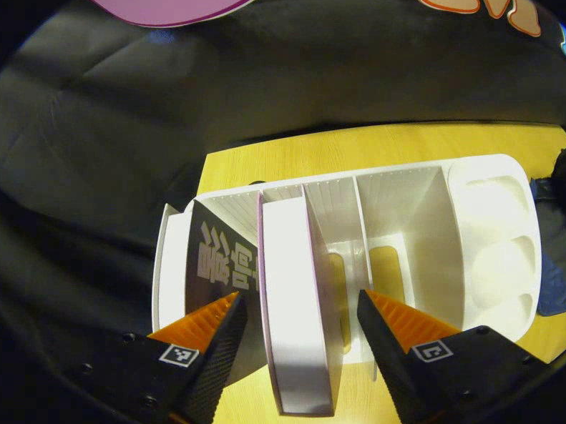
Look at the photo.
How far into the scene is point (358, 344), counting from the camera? 270 mm
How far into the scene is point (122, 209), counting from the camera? 424 mm
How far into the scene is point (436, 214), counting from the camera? 192 mm
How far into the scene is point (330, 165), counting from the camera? 444 mm
